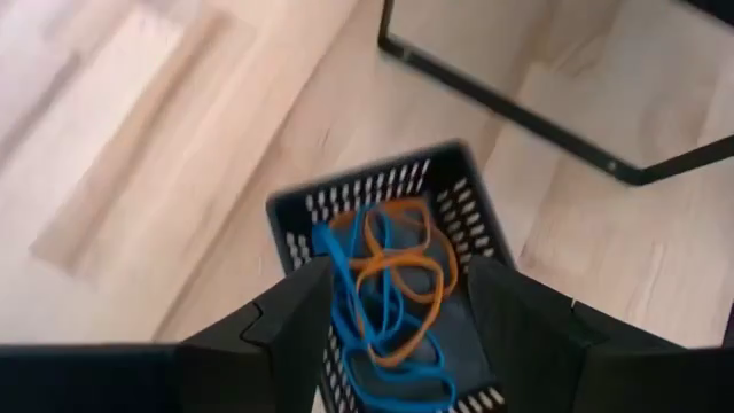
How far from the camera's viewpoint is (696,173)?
0.902ft

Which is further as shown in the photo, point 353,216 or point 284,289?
point 353,216

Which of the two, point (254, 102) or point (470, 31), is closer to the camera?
point (254, 102)

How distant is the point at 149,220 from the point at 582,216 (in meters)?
0.290

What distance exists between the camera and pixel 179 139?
0.807 feet

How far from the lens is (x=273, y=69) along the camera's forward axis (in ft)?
0.859

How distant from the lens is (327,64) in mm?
266

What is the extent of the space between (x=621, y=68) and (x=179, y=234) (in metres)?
0.346

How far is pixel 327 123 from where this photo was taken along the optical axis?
257 millimetres

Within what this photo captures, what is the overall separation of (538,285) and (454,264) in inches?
6.12

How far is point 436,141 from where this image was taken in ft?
0.858

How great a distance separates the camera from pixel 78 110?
0.799 feet

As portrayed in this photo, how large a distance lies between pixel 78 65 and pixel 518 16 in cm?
32.2

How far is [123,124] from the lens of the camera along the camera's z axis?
0.802 ft

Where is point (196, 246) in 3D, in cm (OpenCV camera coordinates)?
(-10.9, 2.3, 23.3)

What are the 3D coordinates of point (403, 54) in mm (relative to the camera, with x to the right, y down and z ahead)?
(24, -115, 273)

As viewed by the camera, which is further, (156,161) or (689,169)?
(689,169)

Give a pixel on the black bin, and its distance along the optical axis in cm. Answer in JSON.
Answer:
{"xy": [384, 207], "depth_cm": 23.7}
